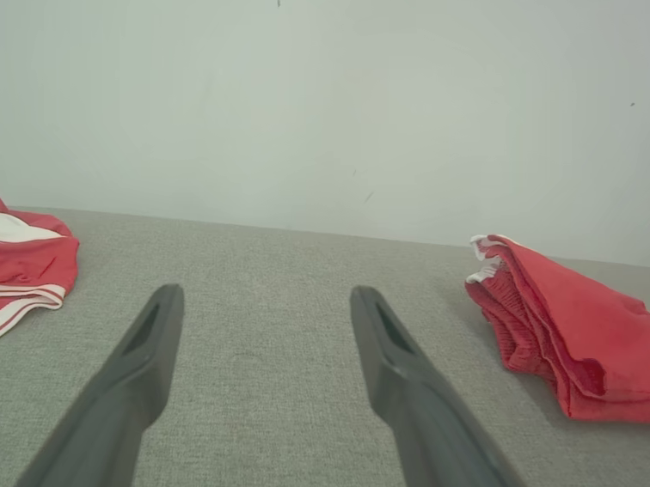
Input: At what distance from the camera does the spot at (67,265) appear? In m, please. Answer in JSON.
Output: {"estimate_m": 0.296}
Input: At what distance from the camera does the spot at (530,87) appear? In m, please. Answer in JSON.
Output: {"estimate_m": 0.684}
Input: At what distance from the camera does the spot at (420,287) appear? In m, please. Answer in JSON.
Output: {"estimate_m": 0.404}
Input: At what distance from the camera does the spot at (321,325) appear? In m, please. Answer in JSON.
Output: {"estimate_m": 0.312}
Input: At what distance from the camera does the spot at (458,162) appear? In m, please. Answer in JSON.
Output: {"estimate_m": 0.706}
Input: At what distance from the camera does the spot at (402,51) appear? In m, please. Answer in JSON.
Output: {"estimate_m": 0.620}
